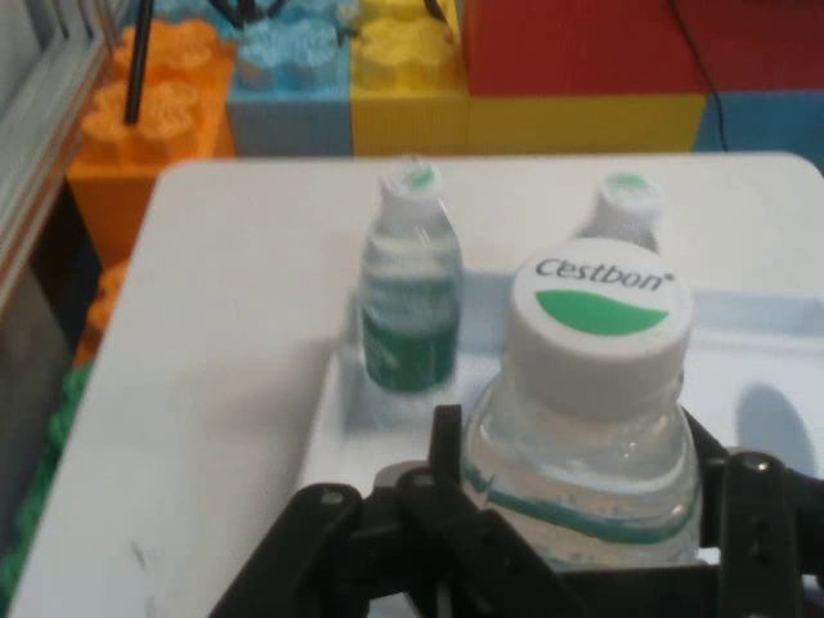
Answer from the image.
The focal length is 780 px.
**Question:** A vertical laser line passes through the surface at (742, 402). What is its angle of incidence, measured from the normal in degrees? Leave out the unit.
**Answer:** 4

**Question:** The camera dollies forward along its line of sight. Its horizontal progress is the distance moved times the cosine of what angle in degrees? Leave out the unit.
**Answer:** 47

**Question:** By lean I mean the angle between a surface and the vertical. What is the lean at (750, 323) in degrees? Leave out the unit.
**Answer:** 29

